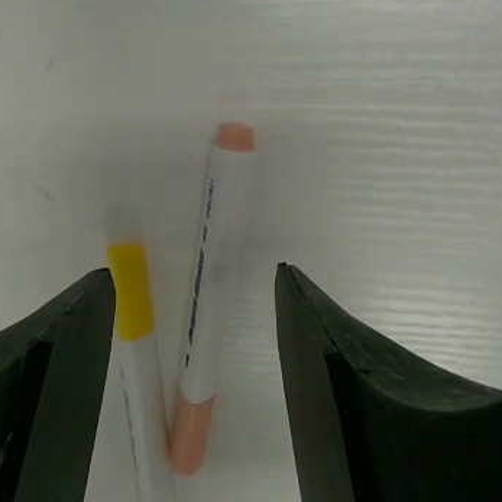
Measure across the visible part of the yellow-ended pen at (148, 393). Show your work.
Real size ~ 1.3 cm
Edges: (125, 397), (163, 392)
Size in the image = sqrt((163 - 125)**2 + (397 - 392)**2) = 38 px
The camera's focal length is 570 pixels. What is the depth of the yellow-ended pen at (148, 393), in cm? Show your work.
Distance from the camera = focal length * real size / size in the image = 570 * 1.3 / 38 = 19.5 cm
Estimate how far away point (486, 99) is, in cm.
16.8
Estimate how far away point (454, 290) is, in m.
0.182
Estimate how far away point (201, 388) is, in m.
0.197
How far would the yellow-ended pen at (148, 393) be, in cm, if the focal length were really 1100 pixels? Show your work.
Distance from the camera = focal length * real size / size in the image = 1100 * 1.3 / 38 = 37.6 cm
